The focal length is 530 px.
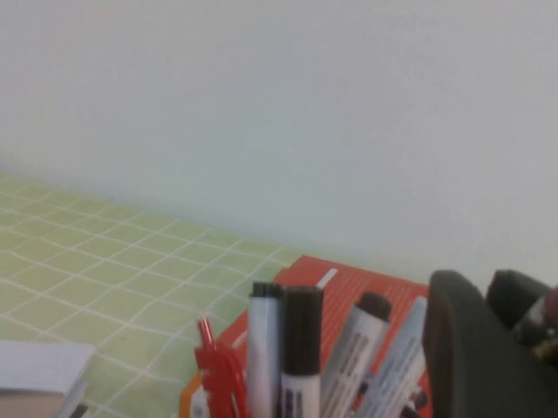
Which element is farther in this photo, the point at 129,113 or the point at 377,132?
the point at 129,113

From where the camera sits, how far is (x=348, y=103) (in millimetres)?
534

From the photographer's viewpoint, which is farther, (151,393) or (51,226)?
(51,226)

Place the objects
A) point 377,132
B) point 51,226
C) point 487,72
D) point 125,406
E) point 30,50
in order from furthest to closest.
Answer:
point 30,50 → point 51,226 → point 377,132 → point 487,72 → point 125,406

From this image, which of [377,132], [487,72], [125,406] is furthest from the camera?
[377,132]

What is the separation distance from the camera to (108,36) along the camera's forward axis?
651 mm

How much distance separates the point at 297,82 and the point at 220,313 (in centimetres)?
25.4

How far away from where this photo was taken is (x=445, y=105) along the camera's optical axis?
492mm

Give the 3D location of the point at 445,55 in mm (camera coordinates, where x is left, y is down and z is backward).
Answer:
(-157, -144, -478)

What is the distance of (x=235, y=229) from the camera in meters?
0.649

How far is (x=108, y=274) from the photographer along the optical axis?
0.523 m

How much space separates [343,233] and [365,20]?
0.723 feet

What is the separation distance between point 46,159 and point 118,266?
31.7 cm

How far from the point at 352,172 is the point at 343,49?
0.125 m

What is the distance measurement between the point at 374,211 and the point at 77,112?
16.72 inches

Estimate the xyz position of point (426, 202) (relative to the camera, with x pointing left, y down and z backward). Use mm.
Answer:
(-154, -12, -528)

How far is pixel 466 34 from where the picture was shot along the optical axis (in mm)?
465

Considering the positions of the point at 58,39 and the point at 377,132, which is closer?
the point at 377,132

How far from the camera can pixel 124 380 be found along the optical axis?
0.377m

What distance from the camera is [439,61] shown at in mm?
483

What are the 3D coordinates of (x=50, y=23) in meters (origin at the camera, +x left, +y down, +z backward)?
(0.287, -0.249, -0.688)

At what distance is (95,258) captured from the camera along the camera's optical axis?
1.833 ft

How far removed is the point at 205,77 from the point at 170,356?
33.4 centimetres
